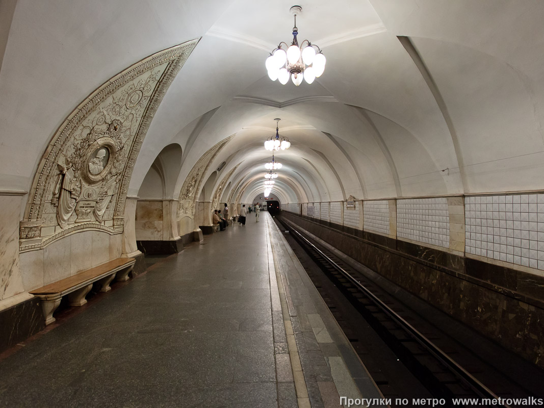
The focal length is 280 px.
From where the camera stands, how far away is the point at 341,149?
9.48 m

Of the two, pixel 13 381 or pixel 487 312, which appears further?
pixel 487 312

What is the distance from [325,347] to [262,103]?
19.4 feet

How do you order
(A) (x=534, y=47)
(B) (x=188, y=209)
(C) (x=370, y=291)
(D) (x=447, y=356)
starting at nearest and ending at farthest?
(A) (x=534, y=47), (D) (x=447, y=356), (C) (x=370, y=291), (B) (x=188, y=209)

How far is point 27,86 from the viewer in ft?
8.43

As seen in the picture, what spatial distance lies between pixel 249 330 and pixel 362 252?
7049 millimetres

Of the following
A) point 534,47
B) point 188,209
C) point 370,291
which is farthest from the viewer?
point 188,209

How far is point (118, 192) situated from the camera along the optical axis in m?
5.16

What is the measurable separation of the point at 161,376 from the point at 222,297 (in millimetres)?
2086

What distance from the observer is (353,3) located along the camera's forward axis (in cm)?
348

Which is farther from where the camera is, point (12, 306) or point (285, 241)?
point (285, 241)

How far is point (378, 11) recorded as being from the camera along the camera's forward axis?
11.4 feet

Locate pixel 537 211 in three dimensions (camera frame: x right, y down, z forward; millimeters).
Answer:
(3341, 100, 3560)

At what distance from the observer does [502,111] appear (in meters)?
3.67

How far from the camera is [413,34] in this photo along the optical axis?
11.7 ft

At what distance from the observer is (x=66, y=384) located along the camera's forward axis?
7.46 ft

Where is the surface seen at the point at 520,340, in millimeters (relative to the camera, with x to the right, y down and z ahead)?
(3084, 1696, 3506)

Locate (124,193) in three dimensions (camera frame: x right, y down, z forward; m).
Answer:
(-2.84, -0.20, 5.32)

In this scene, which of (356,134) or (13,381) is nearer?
(13,381)

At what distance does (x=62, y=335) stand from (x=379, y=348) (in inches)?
174

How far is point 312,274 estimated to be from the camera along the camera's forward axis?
30.3 ft

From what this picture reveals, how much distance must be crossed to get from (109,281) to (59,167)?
2.22 metres

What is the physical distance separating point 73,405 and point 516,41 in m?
5.17
